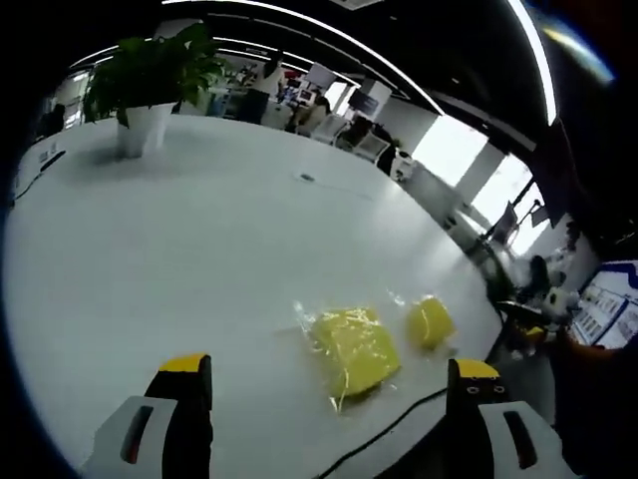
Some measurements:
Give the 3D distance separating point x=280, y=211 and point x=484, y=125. 520.4 cm
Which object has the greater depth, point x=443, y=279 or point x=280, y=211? Point x=443, y=279
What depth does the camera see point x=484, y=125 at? 293.9 cm
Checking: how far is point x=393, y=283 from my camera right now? 37.4 cm
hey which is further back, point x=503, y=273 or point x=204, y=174 Point x=503, y=273
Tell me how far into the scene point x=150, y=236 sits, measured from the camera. 19.9 cm
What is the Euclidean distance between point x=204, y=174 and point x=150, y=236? 20.7 cm
